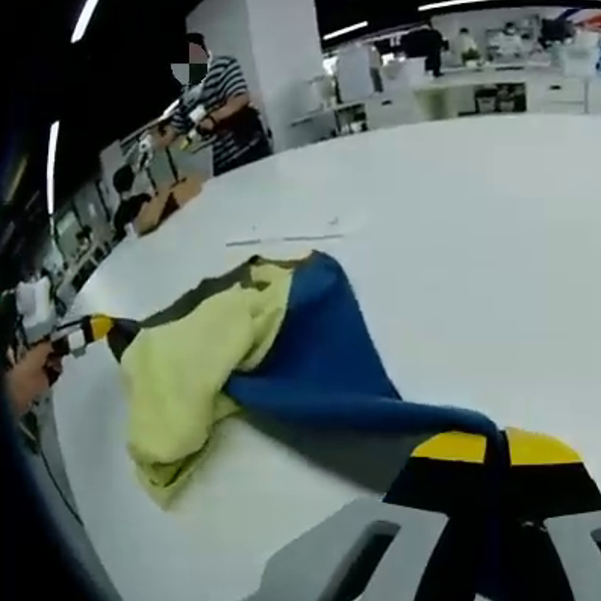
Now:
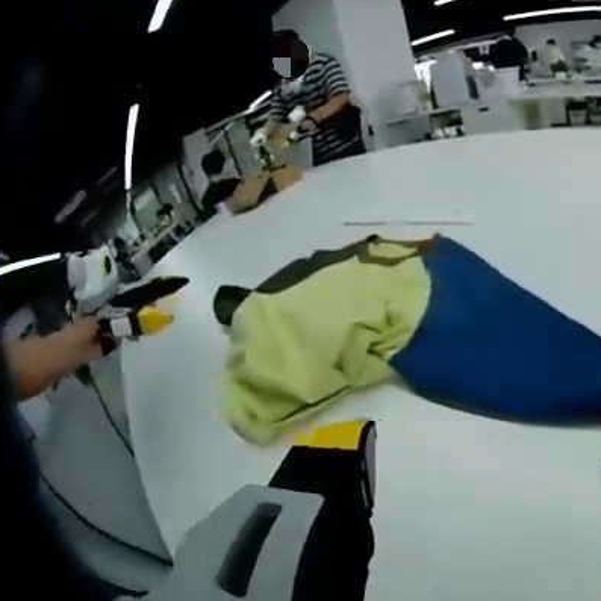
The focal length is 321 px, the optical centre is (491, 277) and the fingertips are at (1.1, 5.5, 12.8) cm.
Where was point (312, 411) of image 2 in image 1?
[199, 458]
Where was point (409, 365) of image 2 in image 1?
[268, 397]
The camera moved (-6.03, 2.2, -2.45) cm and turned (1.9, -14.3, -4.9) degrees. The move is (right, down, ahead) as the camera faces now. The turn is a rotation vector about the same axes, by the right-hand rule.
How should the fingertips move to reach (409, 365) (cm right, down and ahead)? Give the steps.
Same point in image 1: (268, 397)
Lens distortion: too large to triangulate
Depth ≈ 23.6 cm
Right of the camera ≈ -6.3 cm
Down from the camera ≈ 6.8 cm
Offset = (right, down, depth) - fingertips = (-6.3, 6.8, 23.6) - (1.1, 5.5, 12.8) = (-7.4, 1.3, 10.8) cm
Between the fingers? no
